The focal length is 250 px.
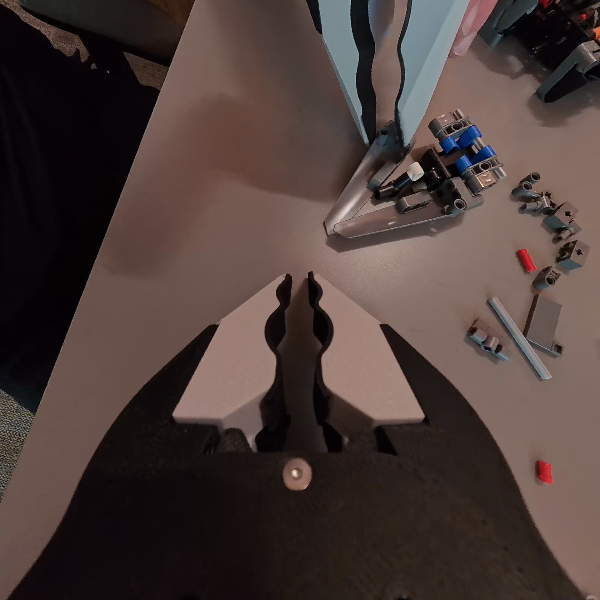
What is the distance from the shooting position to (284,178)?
0.562 ft

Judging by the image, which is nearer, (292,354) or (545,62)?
(292,354)

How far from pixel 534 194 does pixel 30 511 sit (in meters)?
0.35

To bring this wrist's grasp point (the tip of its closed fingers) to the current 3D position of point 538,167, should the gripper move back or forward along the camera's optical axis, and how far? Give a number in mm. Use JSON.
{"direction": "forward", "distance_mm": 32}

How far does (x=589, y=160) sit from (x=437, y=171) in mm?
132

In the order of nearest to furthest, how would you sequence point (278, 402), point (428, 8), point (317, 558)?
point (317, 558) → point (278, 402) → point (428, 8)

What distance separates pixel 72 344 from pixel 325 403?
152mm

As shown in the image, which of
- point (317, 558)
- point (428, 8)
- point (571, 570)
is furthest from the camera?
point (571, 570)

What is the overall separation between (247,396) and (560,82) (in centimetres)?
29.8

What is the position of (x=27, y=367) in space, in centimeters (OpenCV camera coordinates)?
(-31.9, 7.8, 29.4)

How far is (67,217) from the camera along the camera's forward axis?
23.5 centimetres

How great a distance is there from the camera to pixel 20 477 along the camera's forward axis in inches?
4.98

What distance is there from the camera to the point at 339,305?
0.345 feet

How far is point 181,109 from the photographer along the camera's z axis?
17.7 centimetres

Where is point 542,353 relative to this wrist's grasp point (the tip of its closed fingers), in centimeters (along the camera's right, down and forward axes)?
(15.0, 4.8, 0.4)

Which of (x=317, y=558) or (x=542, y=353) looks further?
(x=542, y=353)

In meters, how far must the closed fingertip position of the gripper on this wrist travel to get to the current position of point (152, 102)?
0.34

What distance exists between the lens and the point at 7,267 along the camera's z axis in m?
0.21

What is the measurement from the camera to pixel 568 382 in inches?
6.04

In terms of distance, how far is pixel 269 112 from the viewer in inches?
7.13

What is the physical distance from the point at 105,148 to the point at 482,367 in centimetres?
39.7

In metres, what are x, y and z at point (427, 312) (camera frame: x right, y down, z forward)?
(0.080, 0.008, 0.158)

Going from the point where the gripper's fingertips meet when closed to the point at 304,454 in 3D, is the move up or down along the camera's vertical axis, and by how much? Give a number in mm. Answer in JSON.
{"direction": "down", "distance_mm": 47}

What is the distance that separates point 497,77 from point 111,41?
0.49m

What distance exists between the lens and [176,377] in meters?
0.07

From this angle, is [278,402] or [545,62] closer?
[278,402]

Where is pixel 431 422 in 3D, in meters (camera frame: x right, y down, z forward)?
(0.033, 0.031, 0.063)
